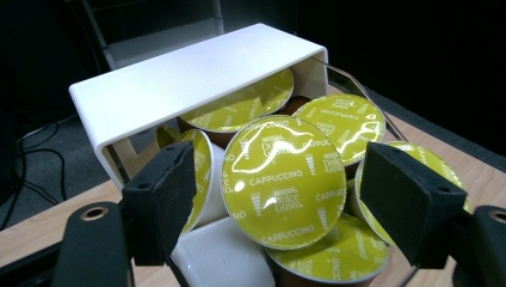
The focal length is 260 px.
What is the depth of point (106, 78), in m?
0.14
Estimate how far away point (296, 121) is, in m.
0.11
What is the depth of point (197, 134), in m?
0.13
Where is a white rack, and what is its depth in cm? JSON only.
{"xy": [136, 97], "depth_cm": 12.8}
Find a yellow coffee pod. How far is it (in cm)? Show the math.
Location: (283, 181)
Edges: (284, 115), (284, 249)
Apparent span = 249 - 115 = 134 px
True span ≈ 5.3 cm
Depth = focal length * true span / apparent span = 260 * 5.3 / 134 = 10.3 cm
